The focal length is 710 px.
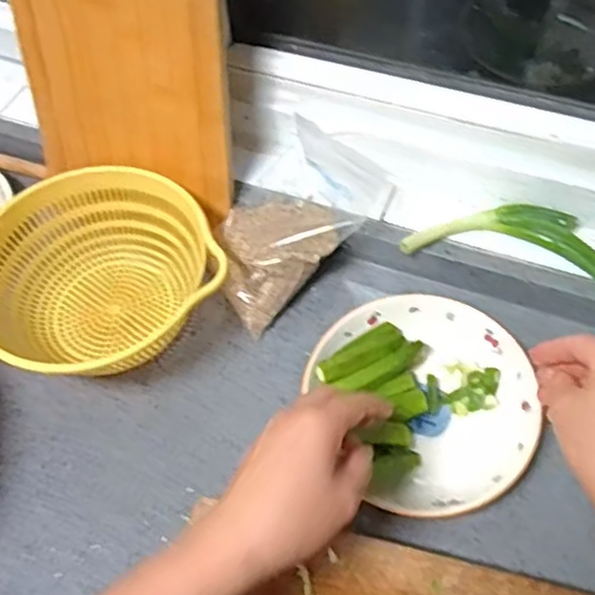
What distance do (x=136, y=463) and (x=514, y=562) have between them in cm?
28.4

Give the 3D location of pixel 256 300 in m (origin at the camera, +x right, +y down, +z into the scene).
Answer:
(-0.034, 0.002, 0.599)

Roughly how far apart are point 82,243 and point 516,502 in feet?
1.38

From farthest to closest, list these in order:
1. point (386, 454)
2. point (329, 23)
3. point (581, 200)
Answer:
point (329, 23), point (581, 200), point (386, 454)

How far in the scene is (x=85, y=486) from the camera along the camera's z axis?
1.806 ft

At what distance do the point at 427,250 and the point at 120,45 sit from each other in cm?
29.8

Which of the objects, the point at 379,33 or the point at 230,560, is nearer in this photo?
the point at 230,560

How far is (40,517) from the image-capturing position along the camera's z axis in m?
0.54

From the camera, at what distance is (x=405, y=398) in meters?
0.54

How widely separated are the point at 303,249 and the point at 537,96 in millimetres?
223

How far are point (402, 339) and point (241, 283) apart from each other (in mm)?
144

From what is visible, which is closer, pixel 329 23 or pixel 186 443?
pixel 186 443

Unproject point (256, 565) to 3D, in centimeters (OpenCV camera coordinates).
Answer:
(-2.0, 13.1, 35.8)

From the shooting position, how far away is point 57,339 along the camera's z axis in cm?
62.3

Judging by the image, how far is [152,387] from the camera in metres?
0.59

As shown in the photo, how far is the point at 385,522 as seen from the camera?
20.09 inches

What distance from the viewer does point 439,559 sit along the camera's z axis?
0.48 meters

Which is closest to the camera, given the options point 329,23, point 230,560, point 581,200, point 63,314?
point 230,560

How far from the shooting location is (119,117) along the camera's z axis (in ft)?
2.00

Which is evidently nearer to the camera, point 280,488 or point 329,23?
point 280,488

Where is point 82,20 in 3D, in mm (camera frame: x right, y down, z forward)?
(-168, -217, 556)

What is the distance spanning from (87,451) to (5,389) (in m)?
0.09

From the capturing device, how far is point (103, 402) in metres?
0.58
